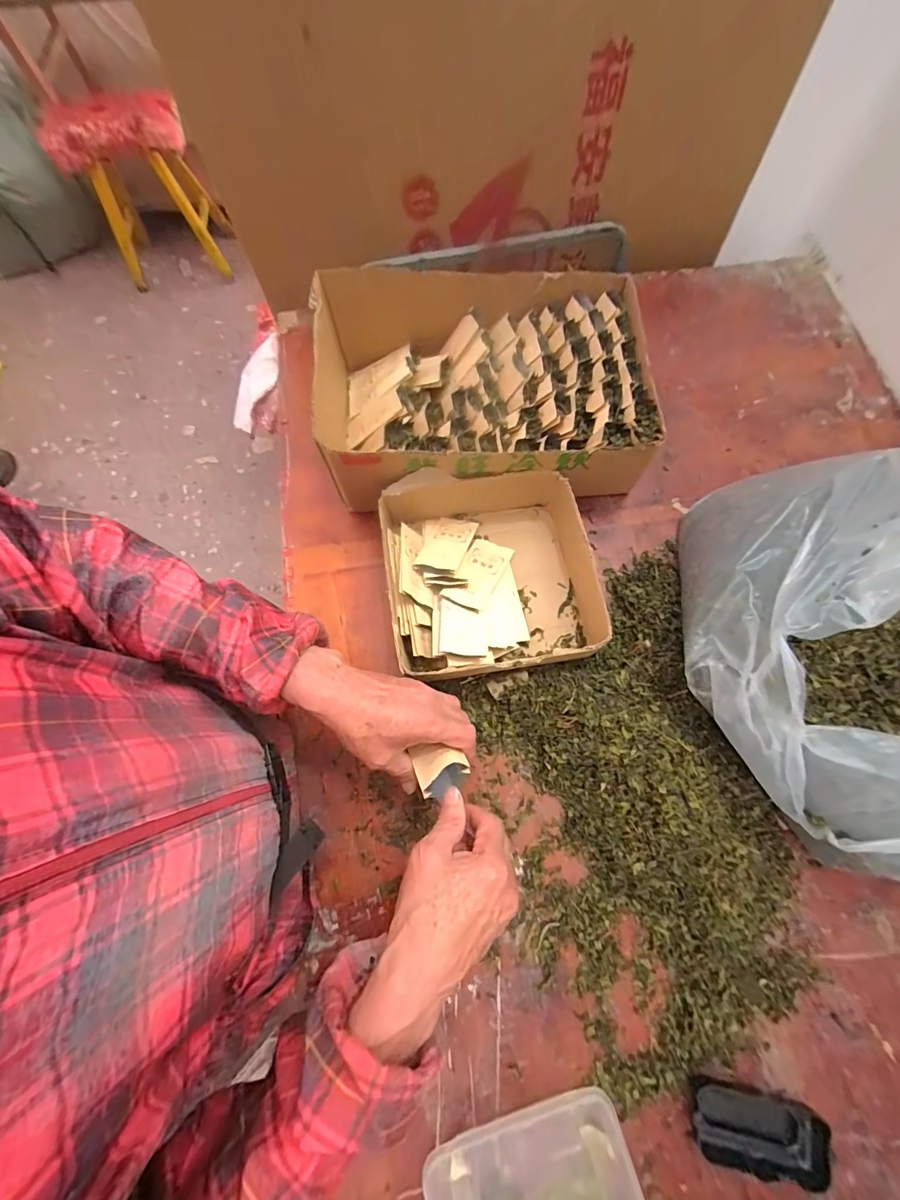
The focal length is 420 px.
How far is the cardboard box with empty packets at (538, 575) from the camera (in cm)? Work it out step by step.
Edge pixels: (386, 583), (602, 583)
True size ≈ 25.8 cm
Apparent size = 602 − 386 = 216 px
Distance = focal length × true size ÷ apparent size = 420 × 25.8 ÷ 216 = 50.2 cm
